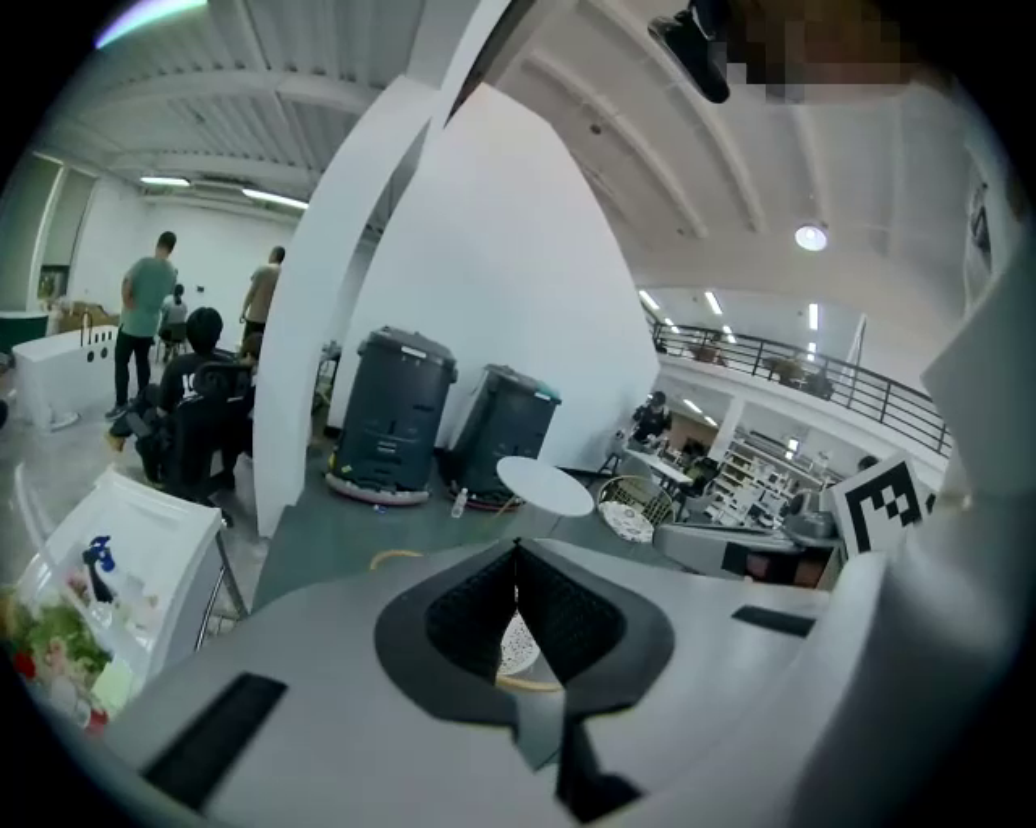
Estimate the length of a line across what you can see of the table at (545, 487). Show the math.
Actual size ≈ 48.8 cm
Endpoints: (495, 467), (593, 506)
Size in the image = √((593 - 495)² + (506 - 467)²) = 105 px
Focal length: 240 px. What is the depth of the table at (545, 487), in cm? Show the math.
Distance = focal length × actual size / size in the image = 240 × 48.8 / 105 = 111.5 cm
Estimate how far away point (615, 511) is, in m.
1.509
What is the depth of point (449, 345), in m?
2.069
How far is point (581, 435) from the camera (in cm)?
316.4
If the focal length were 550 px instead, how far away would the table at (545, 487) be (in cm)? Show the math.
Distance = focal length × actual size / size in the image = 550 × 48.8 / 105 = 255.6 cm
